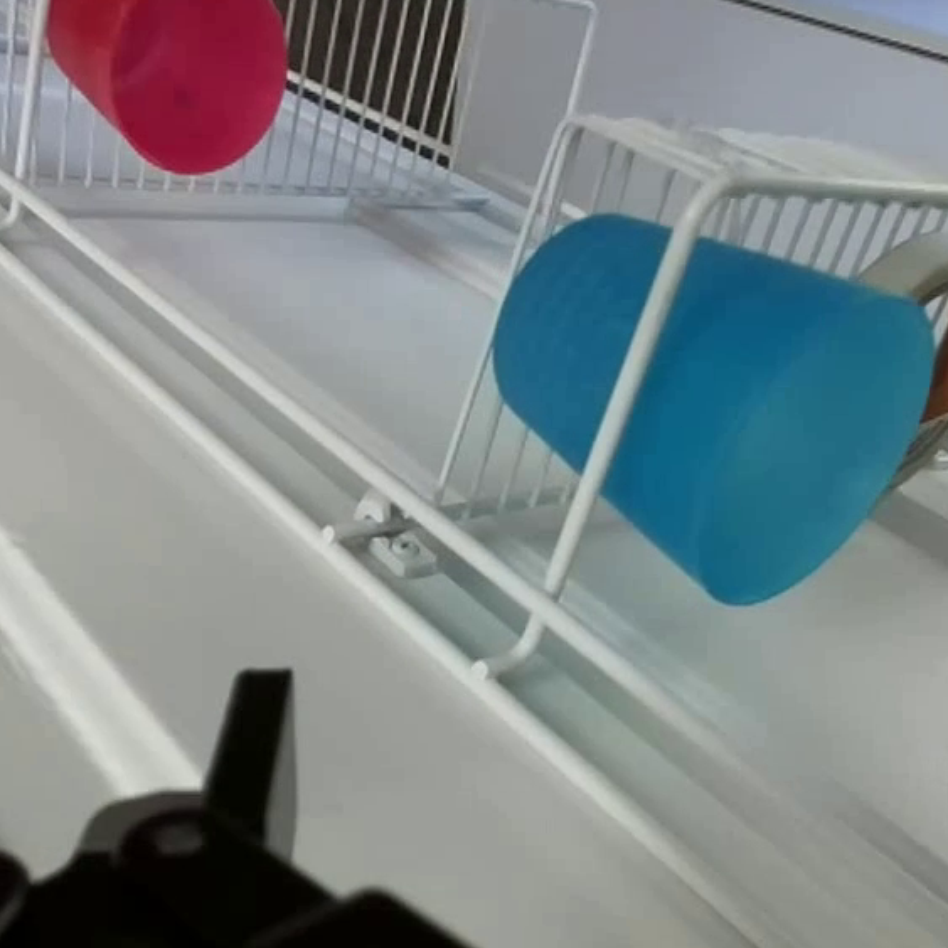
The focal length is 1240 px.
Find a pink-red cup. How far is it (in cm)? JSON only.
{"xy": [162, 21], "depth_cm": 46.0}
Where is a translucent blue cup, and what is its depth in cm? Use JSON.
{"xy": [775, 413], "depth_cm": 25.6}
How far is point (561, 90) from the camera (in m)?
1.440
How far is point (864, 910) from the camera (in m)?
0.247
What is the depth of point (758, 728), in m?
0.298
